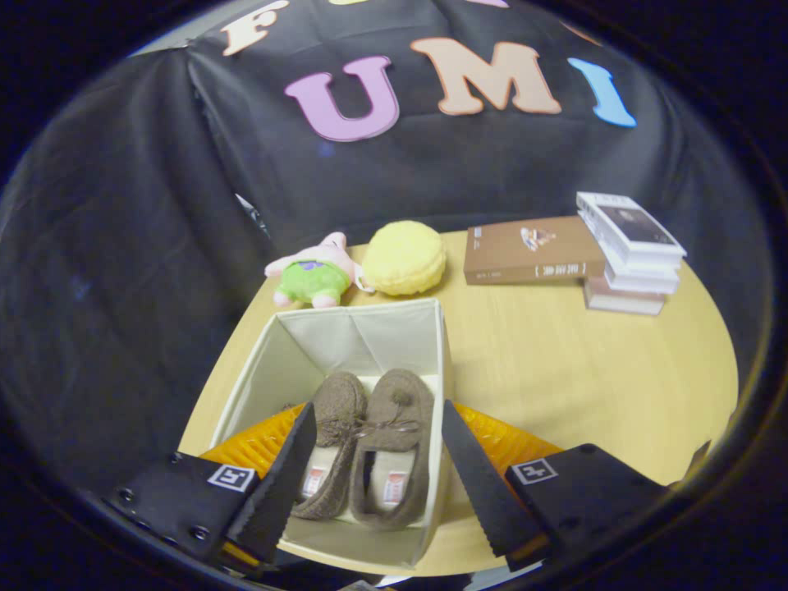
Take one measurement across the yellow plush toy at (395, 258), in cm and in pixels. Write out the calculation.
Physical size ≈ 15.0 cm
Edge pixels: (364, 258), (446, 258)
Size in the image = 446 − 364 = 82 px
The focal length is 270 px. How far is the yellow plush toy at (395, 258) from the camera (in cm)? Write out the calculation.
Depth = focal length × physical size / size in the image = 270 × 15.0 / 82 = 49.4 cm
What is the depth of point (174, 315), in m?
0.50
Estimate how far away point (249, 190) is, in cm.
73.8
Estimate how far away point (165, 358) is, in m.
0.45
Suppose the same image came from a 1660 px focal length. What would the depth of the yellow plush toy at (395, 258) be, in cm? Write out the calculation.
Depth = focal length × physical size / size in the image = 1660 × 15.0 / 82 = 303.7 cm
